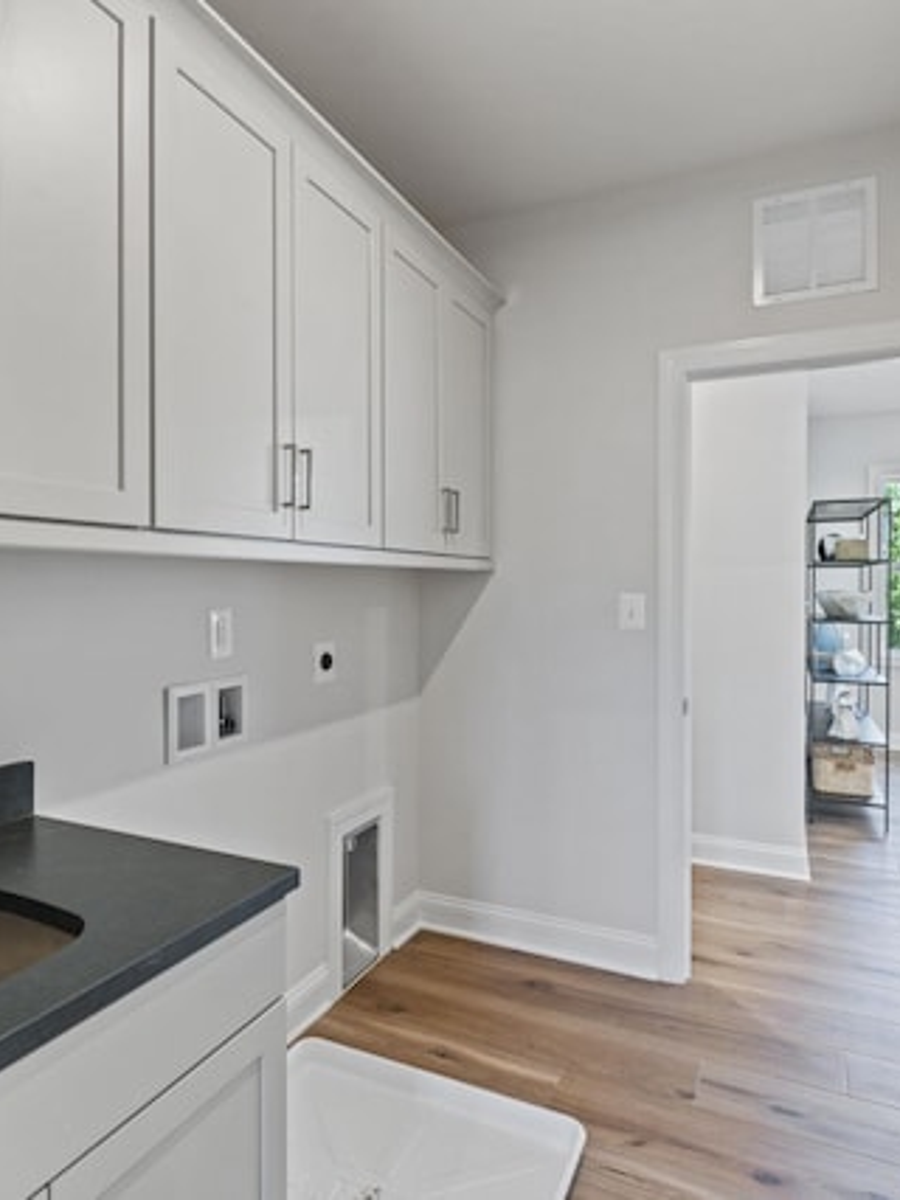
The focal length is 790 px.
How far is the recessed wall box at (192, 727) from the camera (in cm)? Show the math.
Edges: (189, 684), (190, 755)
Real size ≈ 17.0 cm
Size in pixels = √((190 - 189)² + (755 - 684)²) = 71 px
Depth = focal length · real size / size in pixels = 790 · 17.0 / 71 = 189.2 cm
